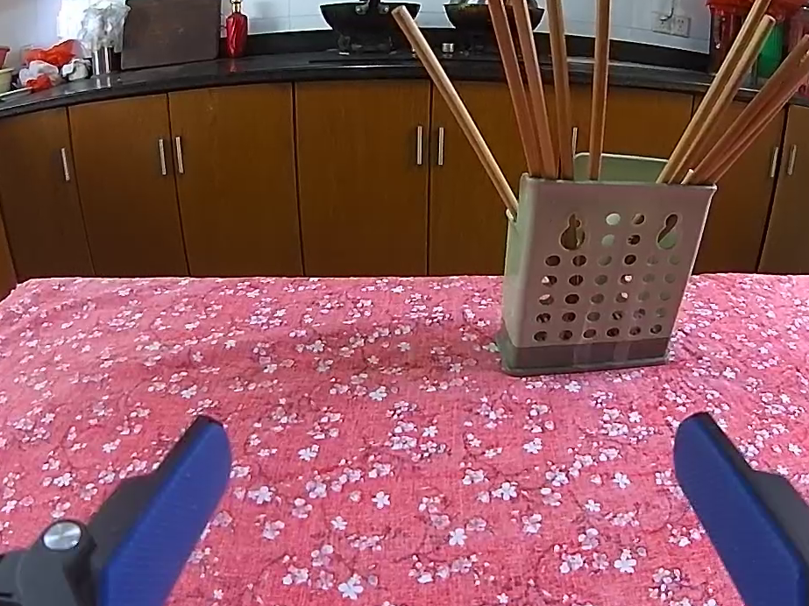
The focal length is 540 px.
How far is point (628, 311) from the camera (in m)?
0.37
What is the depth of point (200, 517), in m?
0.09
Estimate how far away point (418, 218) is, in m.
1.58
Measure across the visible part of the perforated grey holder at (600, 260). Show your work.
Real span ~ 15.6 cm
Edges: (597, 369), (616, 156)
Span in pixels = sqrt((616 - 597)**2 + (369 - 156)**2) = 214 px
